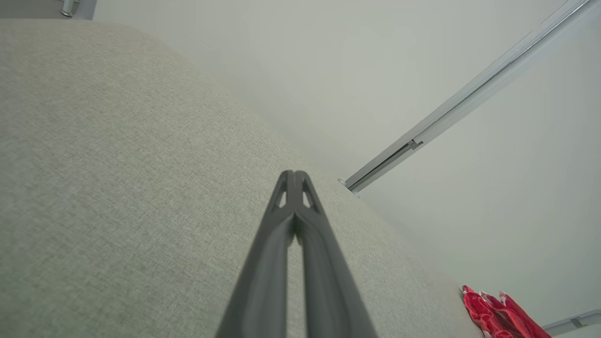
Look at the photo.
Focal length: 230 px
* **the spot at (78, 69) camera depth:** 22.1 cm
* **the spot at (412, 193) distance to camera:** 76.3 cm
* **the spot at (389, 309) vs the spot at (67, 311) depth delta:** 16.6 cm
